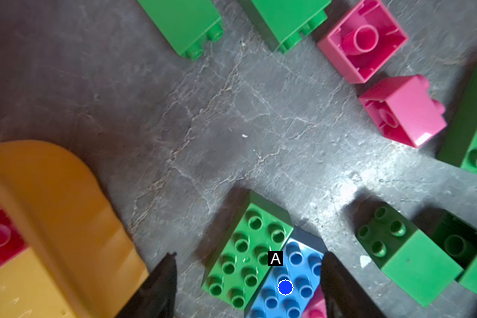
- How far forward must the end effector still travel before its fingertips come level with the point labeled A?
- Approximately 3.1 centimeters
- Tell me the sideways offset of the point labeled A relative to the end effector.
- Right: 2.4 centimeters
